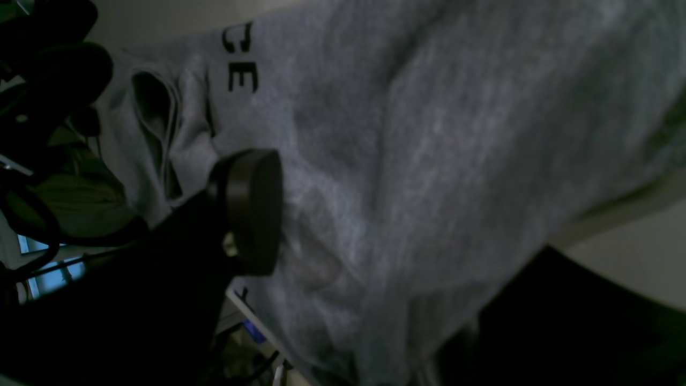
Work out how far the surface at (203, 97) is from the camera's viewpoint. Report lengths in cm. 14.8 cm.
